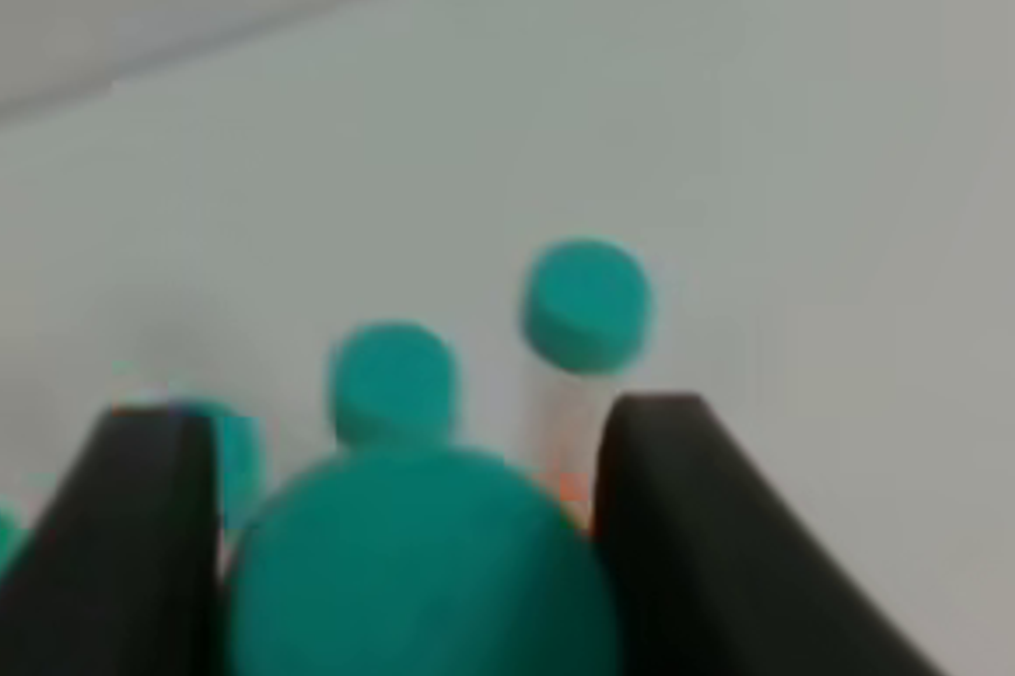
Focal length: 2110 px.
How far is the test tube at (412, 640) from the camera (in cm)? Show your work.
Real span: about 2.0 cm
Edges: (222, 640), (617, 640)
Span in the image = 617 - 222 = 395 px
Depth = focal length * real span / span in the image = 2110 * 2.0 / 395 = 10.7 cm
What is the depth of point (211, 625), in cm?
10.8
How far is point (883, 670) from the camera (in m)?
0.091
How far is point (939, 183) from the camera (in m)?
0.546
